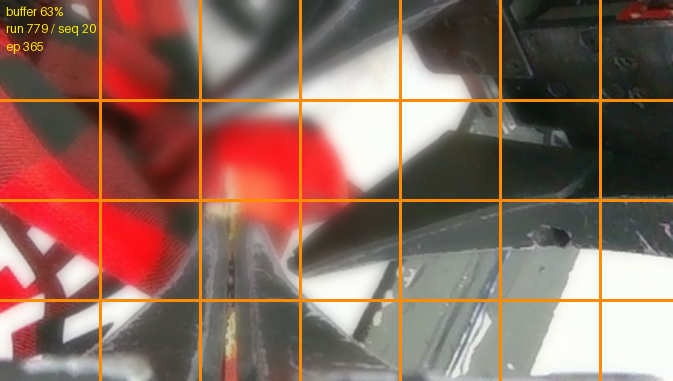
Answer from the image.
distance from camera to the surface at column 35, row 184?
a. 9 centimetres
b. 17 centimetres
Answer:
b
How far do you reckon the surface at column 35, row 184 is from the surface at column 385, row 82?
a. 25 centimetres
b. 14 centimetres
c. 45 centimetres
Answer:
a
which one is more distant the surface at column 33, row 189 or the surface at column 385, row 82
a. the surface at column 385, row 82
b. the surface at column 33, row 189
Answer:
a
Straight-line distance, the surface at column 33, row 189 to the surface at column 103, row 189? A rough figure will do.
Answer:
2 centimetres.
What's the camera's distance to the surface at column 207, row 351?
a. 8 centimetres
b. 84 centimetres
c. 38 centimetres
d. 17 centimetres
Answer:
a
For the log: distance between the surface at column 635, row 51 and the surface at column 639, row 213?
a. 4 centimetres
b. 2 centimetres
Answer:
a
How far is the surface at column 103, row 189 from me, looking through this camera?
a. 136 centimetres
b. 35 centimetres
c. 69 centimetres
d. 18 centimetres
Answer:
d
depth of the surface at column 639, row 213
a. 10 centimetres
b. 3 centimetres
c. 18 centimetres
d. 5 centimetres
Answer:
c
